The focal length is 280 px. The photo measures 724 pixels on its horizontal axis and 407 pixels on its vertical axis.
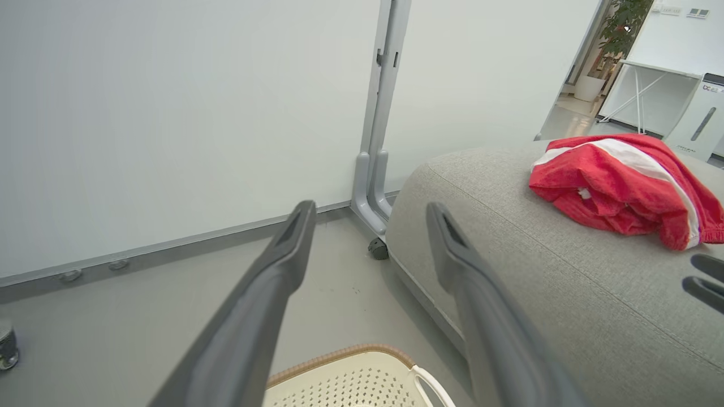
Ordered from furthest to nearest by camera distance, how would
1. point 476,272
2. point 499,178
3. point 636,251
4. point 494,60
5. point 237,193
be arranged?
point 494,60
point 237,193
point 499,178
point 636,251
point 476,272

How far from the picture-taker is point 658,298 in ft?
0.923

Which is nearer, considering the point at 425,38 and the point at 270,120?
the point at 270,120

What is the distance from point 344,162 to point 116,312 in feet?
1.865

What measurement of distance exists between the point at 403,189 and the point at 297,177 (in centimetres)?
27.1

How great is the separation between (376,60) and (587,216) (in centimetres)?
51.0

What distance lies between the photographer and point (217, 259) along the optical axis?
0.647 m

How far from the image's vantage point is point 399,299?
628 millimetres

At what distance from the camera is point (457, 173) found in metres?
0.486

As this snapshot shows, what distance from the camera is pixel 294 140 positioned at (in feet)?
2.049

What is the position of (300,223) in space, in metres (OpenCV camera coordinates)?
(-0.021, 0.009, 0.096)

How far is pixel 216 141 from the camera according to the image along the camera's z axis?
535 mm

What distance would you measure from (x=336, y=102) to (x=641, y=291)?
0.594m

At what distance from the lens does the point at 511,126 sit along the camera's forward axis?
1083 millimetres

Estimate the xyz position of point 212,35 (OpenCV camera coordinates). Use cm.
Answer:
(-24.4, -26.5, 44.4)

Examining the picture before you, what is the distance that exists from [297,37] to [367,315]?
1.872 feet

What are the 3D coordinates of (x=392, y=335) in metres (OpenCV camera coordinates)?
(0.063, 0.278, 0.552)

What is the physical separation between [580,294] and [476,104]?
0.720m

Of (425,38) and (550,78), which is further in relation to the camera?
(550,78)

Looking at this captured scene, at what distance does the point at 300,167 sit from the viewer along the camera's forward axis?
67.0 cm

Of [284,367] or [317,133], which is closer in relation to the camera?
[284,367]

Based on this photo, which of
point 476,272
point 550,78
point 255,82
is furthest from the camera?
point 550,78

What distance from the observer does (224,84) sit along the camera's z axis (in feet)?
1.612
